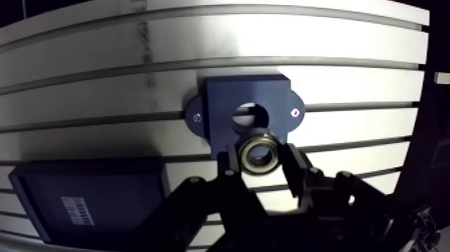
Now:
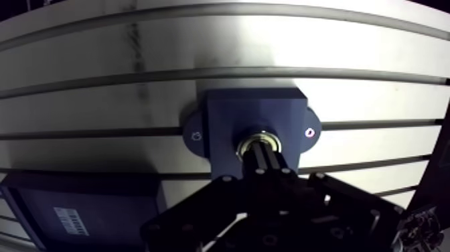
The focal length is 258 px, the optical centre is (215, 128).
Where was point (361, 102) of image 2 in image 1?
[339, 86]
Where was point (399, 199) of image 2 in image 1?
[384, 181]
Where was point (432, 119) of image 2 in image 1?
[409, 102]
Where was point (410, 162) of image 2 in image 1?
[391, 143]
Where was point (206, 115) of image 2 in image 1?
[206, 98]
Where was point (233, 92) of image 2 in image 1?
[228, 78]
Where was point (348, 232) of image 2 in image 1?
on the gripper
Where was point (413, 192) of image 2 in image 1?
[398, 173]
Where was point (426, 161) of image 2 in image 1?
[408, 142]
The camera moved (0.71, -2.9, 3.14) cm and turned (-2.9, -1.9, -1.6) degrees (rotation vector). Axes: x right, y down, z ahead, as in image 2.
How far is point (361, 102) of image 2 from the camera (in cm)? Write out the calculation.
In image 1: (339, 86)
Lens distortion: too large to triangulate
Depth ≈ 20.7 cm
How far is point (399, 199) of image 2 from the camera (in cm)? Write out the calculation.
In image 1: (384, 181)
Lens distortion: too large to triangulate
Depth ≈ 27.1 cm
